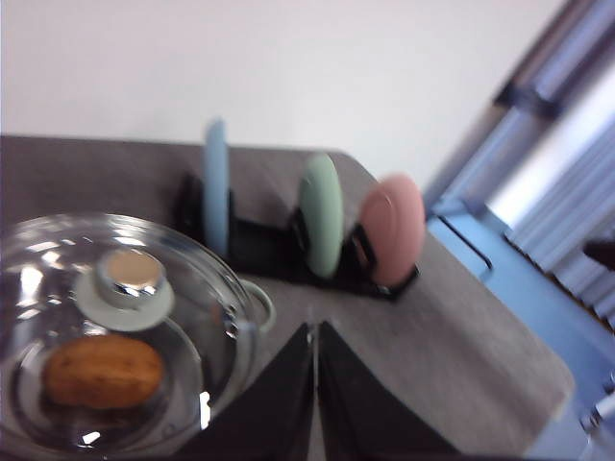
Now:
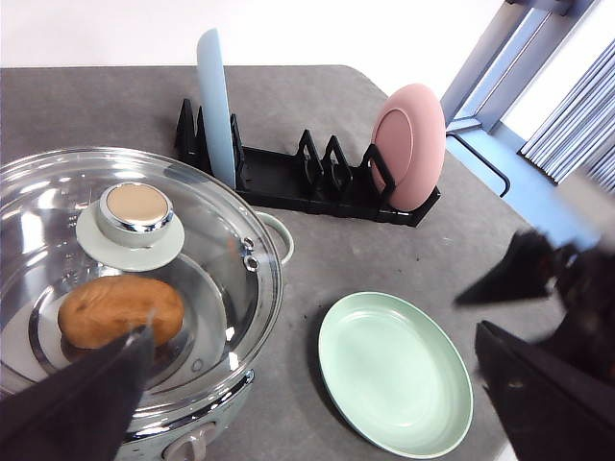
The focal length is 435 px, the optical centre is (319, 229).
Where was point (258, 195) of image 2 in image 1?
[247, 263]
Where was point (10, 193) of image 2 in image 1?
[15, 250]
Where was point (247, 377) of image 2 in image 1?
hidden
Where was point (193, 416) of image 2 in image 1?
out of view
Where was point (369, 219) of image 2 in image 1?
[351, 292]
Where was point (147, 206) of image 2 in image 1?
[141, 271]
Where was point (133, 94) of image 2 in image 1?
[138, 165]
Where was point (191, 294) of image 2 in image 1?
[171, 356]
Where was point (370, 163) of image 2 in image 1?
[355, 241]
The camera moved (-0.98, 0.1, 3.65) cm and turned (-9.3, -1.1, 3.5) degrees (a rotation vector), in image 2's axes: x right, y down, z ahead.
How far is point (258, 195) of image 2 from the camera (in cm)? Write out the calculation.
Match in image 1: (247, 263)
Lens distortion: small
Corrected for the turn = (247, 263) rotated by (9.3, 1.1, -3.5) degrees = (256, 196)
Parallax in x = 256 - 258 = -2 px, too small to triangulate
Estimated depth ~ 62.6 cm
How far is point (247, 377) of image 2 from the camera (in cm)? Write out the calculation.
Match in image 1: hidden, so can't triangulate
Estimated depth ~ 32.8 cm
